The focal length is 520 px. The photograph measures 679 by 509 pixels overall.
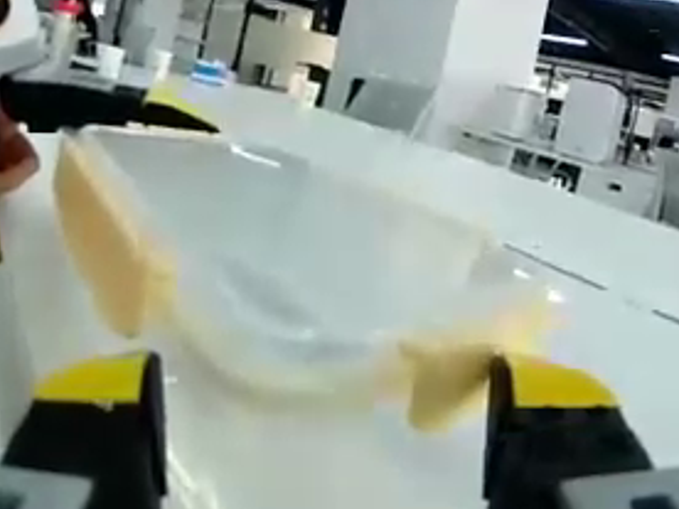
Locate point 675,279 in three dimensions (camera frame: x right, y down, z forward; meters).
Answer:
(0.394, 0.051, 0.522)

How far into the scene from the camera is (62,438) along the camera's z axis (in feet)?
0.252

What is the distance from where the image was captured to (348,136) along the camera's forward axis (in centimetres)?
108.5

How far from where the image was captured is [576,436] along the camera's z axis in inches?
3.14

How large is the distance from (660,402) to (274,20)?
16.846 ft

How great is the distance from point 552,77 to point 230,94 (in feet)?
15.725

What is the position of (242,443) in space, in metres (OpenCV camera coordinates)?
(-0.034, 0.070, 0.177)

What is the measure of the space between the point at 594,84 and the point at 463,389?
2634mm

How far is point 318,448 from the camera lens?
7.28 inches

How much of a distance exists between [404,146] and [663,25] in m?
5.287

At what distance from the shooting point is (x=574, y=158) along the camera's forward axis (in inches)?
93.44

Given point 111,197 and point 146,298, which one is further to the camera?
point 111,197

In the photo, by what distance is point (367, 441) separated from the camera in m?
0.196

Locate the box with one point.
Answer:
[284,256]

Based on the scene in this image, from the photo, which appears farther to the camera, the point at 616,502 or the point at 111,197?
the point at 111,197

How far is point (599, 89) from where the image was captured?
88.81 inches

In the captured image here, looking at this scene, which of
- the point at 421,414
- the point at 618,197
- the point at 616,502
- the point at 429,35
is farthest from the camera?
the point at 429,35

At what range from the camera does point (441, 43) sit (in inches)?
110.94
